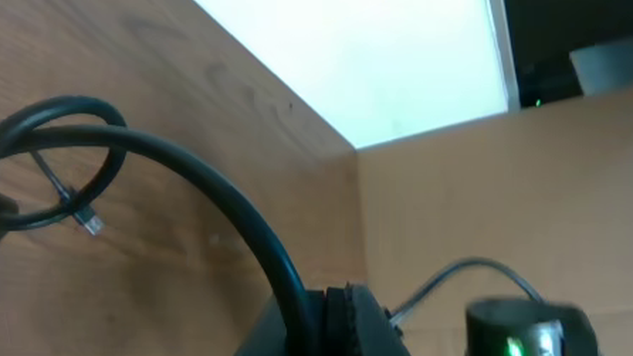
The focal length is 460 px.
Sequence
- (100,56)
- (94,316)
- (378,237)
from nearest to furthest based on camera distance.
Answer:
(94,316)
(100,56)
(378,237)

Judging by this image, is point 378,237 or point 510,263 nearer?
point 510,263

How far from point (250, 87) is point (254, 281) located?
28.6 centimetres

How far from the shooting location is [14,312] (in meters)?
0.324

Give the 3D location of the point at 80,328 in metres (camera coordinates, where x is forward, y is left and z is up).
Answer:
(0.368, 0.184, -0.117)

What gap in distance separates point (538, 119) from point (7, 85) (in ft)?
3.023

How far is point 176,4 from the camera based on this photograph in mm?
559

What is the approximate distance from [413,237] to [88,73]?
730 millimetres

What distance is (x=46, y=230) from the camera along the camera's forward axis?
355 millimetres

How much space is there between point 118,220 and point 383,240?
674mm

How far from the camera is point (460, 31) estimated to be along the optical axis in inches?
28.21

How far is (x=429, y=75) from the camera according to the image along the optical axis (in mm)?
830

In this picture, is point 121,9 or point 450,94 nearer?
point 121,9

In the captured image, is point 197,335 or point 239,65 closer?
point 197,335

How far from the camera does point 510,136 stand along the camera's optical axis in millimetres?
956

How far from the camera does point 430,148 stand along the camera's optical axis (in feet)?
3.340

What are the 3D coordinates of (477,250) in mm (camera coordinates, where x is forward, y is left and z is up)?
(916, -320, -143)

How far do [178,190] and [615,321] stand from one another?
2.495 feet

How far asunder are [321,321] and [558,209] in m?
0.923

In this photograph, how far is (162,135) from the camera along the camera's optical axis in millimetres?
494

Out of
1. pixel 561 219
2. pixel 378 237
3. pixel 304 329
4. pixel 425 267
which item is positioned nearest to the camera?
pixel 304 329

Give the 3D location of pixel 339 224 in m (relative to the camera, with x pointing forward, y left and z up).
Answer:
(0.919, -0.047, -0.091)

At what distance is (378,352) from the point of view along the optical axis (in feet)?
0.222
